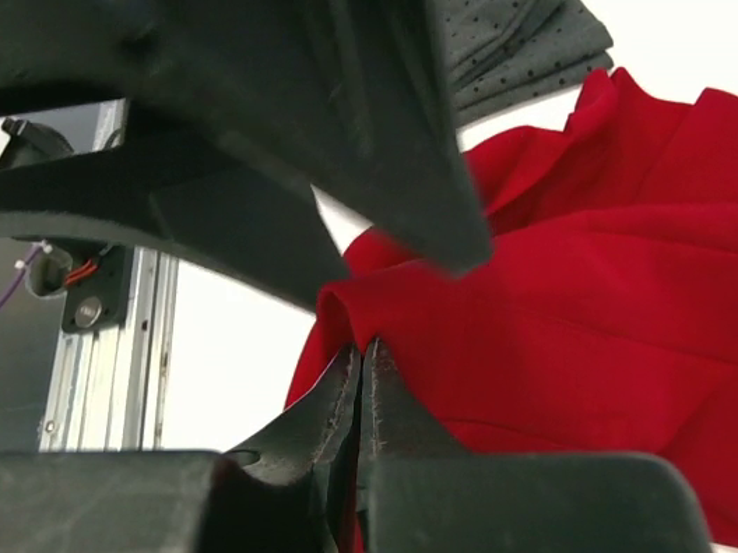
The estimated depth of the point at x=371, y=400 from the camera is 10.1 cm.
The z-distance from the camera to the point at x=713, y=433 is 27.4 cm.
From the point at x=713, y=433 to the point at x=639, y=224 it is 11.6 cm.
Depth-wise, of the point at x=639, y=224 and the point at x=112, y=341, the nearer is the point at x=639, y=224.
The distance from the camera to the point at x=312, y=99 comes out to 11.0 cm.
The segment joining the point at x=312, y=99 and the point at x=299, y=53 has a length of 1.0 cm.
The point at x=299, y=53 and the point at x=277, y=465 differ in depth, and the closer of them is the point at x=277, y=465.
